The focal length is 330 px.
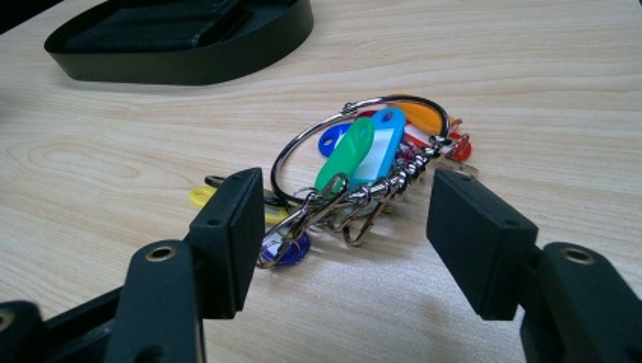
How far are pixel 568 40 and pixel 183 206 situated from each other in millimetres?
250

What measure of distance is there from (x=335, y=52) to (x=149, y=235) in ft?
0.598

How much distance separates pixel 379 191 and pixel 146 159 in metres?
0.163

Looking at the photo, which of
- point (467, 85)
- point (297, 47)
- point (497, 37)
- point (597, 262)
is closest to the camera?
point (597, 262)

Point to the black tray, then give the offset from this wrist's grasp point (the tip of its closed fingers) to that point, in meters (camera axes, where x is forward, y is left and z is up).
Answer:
(250, 61), offset (0.137, 0.062, 0.101)

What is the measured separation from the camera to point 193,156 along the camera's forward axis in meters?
0.204

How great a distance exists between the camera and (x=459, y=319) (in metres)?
0.112

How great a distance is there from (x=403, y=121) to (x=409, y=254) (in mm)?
61

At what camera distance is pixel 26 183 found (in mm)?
223

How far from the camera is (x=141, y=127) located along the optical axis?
0.239m

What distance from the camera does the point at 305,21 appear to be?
0.269 meters

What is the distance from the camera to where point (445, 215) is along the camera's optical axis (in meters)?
0.093

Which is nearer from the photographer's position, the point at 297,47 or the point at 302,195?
the point at 302,195

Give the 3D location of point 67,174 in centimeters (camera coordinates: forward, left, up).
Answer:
(22.0, 17.0, 0.5)

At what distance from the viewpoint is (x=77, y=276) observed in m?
0.162

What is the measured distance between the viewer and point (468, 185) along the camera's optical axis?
9.0 centimetres

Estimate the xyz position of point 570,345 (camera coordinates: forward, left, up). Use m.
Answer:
(0.053, -0.041, -0.027)

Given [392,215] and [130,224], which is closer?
[392,215]
